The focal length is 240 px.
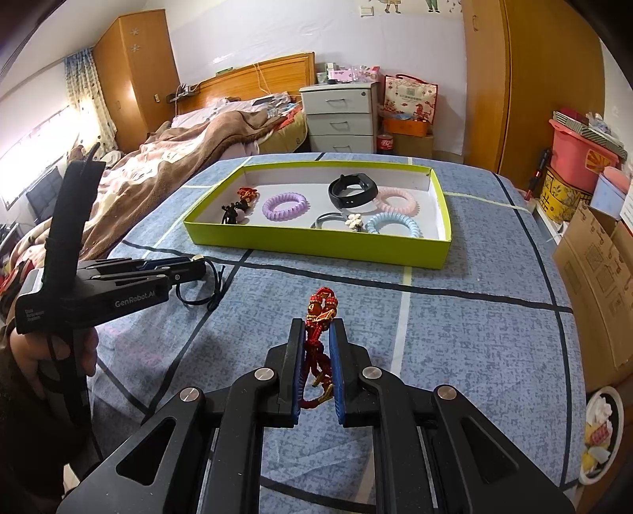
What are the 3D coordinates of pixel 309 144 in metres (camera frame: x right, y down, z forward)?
(-0.031, -0.736, 1.345)

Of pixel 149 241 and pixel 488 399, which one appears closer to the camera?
pixel 488 399

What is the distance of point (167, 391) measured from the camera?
141 millimetres

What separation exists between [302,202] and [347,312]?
0.151 meters

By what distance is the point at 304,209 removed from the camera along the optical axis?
280mm

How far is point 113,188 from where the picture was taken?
76.4 centimetres

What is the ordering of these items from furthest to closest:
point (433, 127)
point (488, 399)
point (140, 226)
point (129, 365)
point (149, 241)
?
1. point (433, 127)
2. point (140, 226)
3. point (149, 241)
4. point (129, 365)
5. point (488, 399)

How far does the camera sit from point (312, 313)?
0.126 metres

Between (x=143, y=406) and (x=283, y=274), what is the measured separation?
0.168 metres

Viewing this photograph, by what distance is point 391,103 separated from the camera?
1.238m

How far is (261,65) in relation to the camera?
1335 mm

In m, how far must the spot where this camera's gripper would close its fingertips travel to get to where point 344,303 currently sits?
0.060

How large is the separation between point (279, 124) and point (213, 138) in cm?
52.7

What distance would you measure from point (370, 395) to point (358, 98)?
4.445 feet

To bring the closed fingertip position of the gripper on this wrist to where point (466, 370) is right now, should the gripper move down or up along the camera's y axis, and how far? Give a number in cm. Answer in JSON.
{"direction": "down", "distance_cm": 3.4}

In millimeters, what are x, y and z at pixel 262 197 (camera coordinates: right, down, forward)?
(-72, -94, 321)

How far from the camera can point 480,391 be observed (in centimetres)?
11.6

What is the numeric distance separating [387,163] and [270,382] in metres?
0.292

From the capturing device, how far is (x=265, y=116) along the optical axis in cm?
119.9

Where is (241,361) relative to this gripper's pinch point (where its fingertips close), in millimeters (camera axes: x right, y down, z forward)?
(-53, 32, 31)

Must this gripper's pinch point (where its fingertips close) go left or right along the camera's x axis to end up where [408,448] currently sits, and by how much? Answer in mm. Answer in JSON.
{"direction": "right", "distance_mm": 22}

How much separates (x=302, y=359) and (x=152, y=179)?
2.966 feet

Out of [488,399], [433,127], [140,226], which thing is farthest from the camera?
[433,127]

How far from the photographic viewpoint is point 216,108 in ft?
4.872

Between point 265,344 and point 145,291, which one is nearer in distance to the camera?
point 145,291

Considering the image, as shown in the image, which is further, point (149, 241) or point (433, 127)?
point (433, 127)

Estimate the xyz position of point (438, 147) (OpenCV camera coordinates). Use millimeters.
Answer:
(901, -862, 1456)
